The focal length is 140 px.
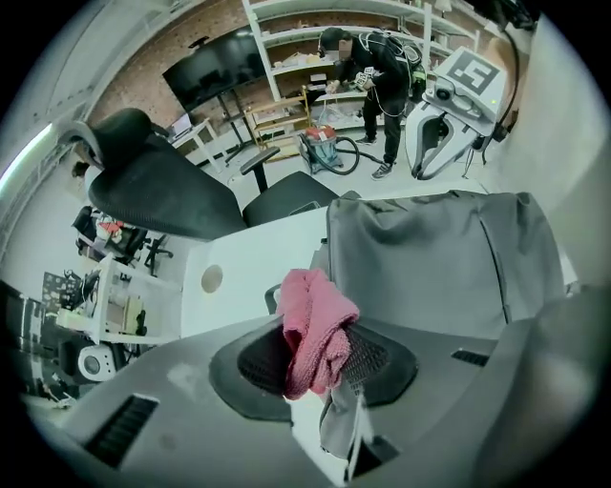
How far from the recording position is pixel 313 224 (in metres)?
0.260

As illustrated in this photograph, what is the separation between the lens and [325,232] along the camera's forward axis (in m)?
0.248

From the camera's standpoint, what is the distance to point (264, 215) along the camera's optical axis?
28.67 inches

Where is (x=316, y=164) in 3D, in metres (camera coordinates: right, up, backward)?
(0.076, 0.845, -1.411)

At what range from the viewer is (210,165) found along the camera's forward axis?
7.050 feet

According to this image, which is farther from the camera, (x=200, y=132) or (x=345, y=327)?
(x=200, y=132)

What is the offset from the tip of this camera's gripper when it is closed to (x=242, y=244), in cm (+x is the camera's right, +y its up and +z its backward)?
(-13.8, 5.3, -16.0)

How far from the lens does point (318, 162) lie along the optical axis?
1.391 meters

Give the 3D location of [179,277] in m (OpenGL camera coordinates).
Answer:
(-1.375, -0.358, -1.200)

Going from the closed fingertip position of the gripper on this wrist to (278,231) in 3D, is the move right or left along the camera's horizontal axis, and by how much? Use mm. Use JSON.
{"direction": "left", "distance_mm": 66}

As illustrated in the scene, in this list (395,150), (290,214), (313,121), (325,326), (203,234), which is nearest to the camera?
(325,326)

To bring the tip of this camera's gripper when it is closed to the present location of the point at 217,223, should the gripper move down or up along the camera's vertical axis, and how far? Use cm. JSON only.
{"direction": "up", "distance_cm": 10.9}

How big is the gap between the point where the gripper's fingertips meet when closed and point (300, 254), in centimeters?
13.6

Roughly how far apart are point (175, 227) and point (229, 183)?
1.906 m

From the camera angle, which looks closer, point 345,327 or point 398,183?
point 345,327

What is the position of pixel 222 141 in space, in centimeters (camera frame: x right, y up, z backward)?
(-151.3, 180.5, -199.3)

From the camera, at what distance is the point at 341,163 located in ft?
4.689

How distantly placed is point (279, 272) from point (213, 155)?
10.074 feet

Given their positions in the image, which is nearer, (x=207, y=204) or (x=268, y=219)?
(x=207, y=204)

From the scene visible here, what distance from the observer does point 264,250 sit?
0.254m

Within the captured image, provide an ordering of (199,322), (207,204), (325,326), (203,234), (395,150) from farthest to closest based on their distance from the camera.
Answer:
1. (395,150)
2. (207,204)
3. (203,234)
4. (199,322)
5. (325,326)

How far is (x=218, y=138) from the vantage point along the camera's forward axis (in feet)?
6.125

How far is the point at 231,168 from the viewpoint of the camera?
189.7 centimetres

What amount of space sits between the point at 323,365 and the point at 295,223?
0.229 meters

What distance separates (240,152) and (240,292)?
268.4cm

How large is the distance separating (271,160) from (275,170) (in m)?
0.201

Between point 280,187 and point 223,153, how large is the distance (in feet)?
7.300
